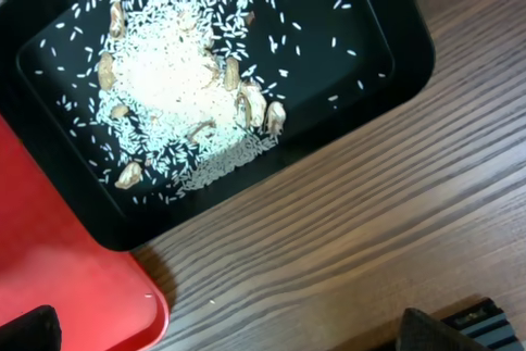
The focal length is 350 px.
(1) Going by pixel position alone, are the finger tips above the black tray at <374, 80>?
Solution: no
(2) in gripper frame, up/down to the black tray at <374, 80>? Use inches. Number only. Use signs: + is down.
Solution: -1.6
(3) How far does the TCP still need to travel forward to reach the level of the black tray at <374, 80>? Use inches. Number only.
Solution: 7.8
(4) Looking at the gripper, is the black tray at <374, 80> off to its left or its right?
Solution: right
